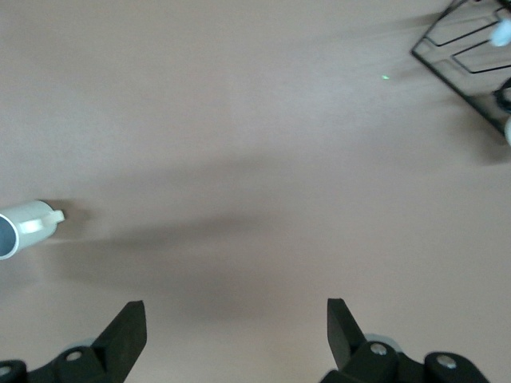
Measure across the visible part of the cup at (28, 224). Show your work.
Real size ≈ 7.6 cm
Endpoints: (23, 203), (33, 244)
Size in pixels = √((33 - 23)² + (244 - 203)²) = 42 px
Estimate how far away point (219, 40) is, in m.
0.494
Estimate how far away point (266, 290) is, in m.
0.585
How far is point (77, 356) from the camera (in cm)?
10.3
